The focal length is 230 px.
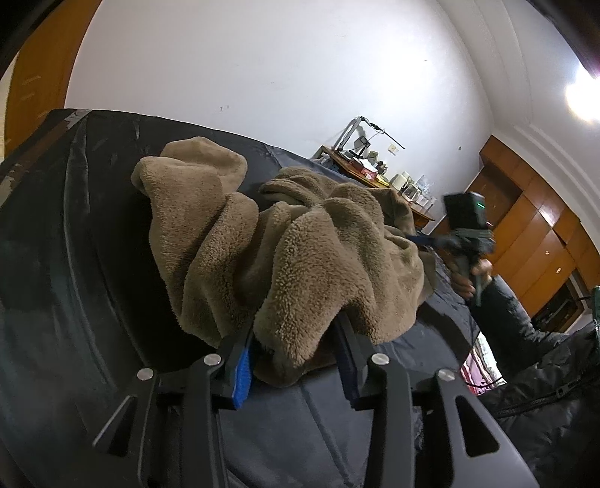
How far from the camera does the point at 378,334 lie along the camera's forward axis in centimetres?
11.1

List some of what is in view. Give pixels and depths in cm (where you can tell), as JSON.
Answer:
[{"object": "dark bedcover", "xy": [94, 263]}, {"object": "crumpled brown fleece garment", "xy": [270, 240]}, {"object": "green indicator light", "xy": [480, 205], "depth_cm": 29.5}, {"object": "dark padded sleeve", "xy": [525, 319]}]

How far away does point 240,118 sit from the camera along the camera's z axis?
1435 millimetres

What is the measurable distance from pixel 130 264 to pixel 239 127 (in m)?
1.667

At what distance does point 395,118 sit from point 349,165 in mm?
857

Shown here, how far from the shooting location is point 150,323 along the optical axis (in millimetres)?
134

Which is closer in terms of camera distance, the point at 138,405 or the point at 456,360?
the point at 138,405

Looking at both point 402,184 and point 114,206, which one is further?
point 402,184

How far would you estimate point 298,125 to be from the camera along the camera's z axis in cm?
165.6

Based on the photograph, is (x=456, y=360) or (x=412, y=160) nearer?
(x=456, y=360)

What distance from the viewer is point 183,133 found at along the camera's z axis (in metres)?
0.372

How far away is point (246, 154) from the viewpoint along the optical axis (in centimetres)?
44.3

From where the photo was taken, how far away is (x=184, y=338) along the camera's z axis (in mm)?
142

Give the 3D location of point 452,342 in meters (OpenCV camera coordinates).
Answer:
(0.312, 0.174, 0.362)

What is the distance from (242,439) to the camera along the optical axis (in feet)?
0.359

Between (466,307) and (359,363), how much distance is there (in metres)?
0.721

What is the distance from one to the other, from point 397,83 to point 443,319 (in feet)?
7.227

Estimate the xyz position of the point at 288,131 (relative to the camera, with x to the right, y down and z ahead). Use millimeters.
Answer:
(-67, -997, 1669)
